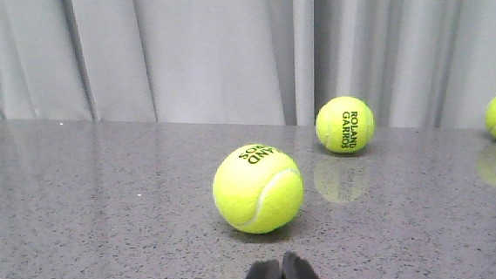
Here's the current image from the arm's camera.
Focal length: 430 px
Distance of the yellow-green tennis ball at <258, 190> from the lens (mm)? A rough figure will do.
299 mm.
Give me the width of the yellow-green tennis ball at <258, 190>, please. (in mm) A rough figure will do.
66 mm.
